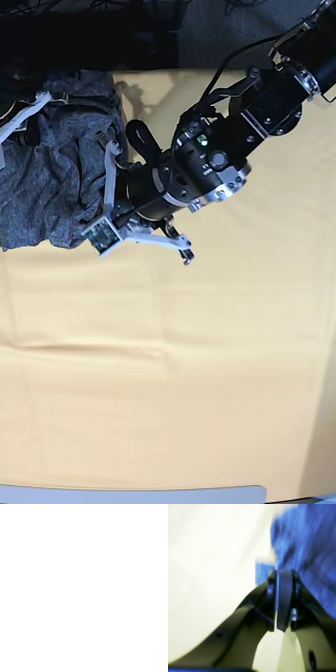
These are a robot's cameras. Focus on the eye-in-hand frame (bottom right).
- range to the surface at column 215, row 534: 216 millimetres
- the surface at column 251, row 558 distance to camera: 199 millimetres
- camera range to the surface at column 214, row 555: 216 millimetres
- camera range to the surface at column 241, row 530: 204 millimetres
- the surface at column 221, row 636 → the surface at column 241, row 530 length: 171 millimetres
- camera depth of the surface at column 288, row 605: 91 millimetres
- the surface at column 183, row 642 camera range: 226 millimetres
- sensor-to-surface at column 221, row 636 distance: 66 millimetres
